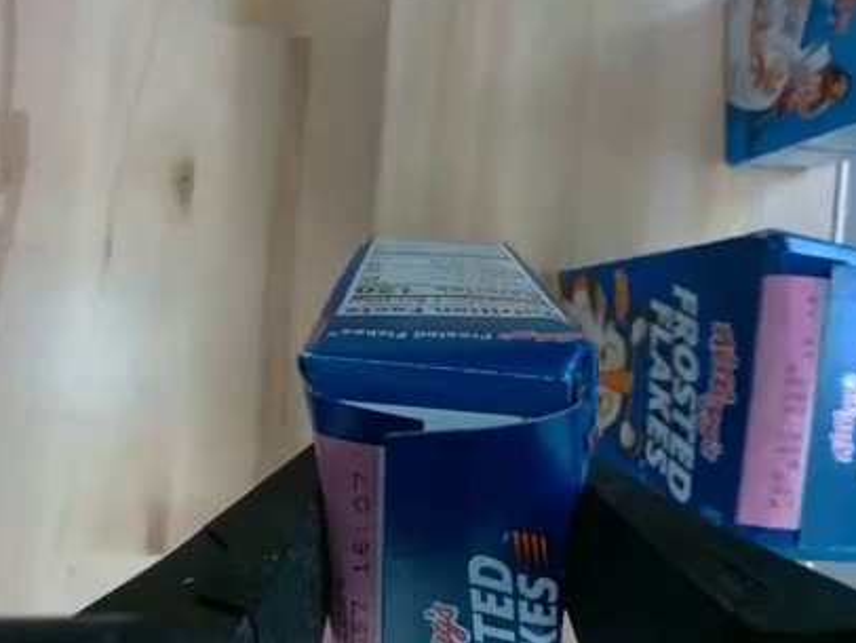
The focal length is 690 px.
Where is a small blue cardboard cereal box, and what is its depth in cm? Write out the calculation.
Position in the image: (450, 363)
Endpoints: (323, 493), (578, 493)
Apparent size = 578 − 323 = 255 px
Actual size ≈ 3.2 cm
Depth = focal length × actual size ÷ apparent size = 690 × 3.2 ÷ 255 = 8.7 cm
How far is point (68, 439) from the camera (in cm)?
27.5
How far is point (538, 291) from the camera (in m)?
0.12
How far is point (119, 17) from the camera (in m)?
0.27
